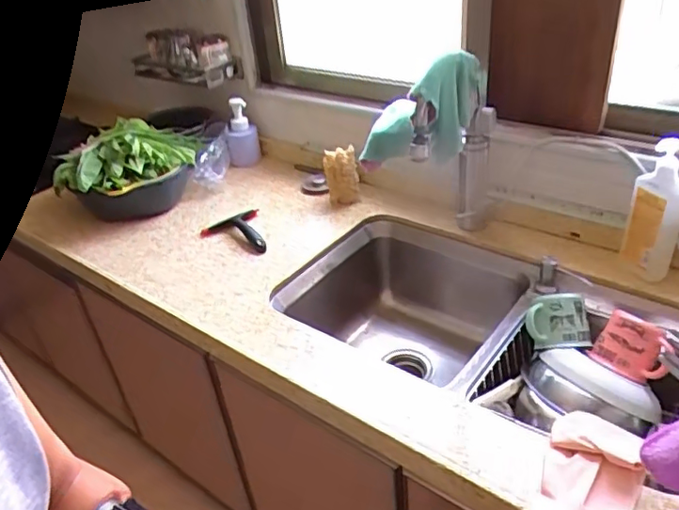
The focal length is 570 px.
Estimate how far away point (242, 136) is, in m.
1.476
